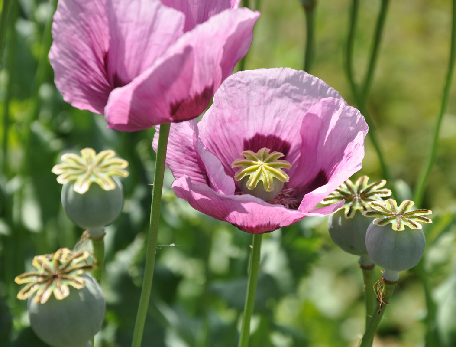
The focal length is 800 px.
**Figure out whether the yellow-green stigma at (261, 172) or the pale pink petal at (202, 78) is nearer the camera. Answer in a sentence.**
The pale pink petal is the nearer one.

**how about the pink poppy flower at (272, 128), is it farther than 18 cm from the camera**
Yes

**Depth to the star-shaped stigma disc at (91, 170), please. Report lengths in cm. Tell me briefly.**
Looks like 34.9 cm.

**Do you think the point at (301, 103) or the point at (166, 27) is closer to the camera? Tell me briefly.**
Going with the point at (166, 27).

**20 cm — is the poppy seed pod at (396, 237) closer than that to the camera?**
No

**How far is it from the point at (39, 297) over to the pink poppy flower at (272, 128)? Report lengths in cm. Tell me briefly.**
Just about 14.4 cm.

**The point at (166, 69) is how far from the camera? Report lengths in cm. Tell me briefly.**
Somewhere near 30.6 cm.

